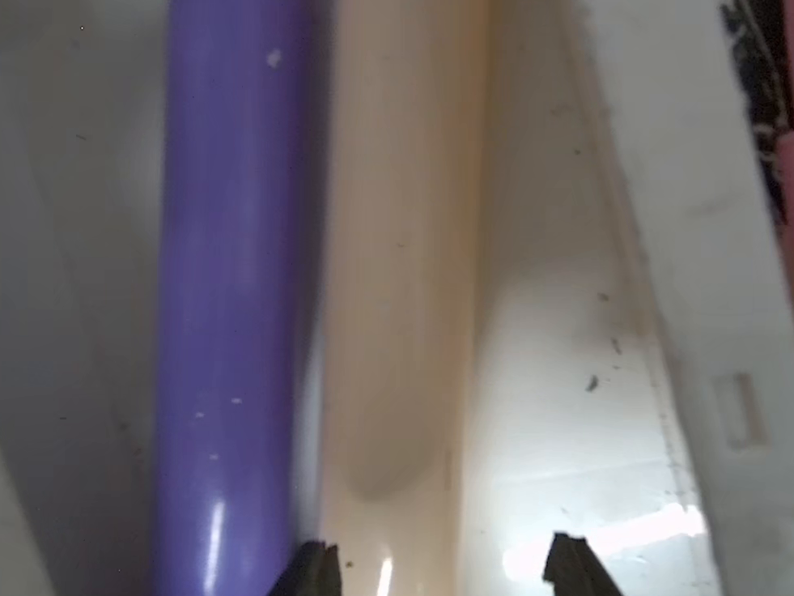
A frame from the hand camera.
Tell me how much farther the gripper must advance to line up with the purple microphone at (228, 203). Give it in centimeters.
Roughly 5.1 centimeters.
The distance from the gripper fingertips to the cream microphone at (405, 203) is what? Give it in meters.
0.061 meters in a straight line.
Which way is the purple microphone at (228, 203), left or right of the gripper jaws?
It's left for the purple microphone at (228, 203).
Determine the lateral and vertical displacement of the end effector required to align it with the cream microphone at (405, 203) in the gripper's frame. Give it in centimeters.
Go 0.9 centimeters to the left and 5.1 centimeters up.
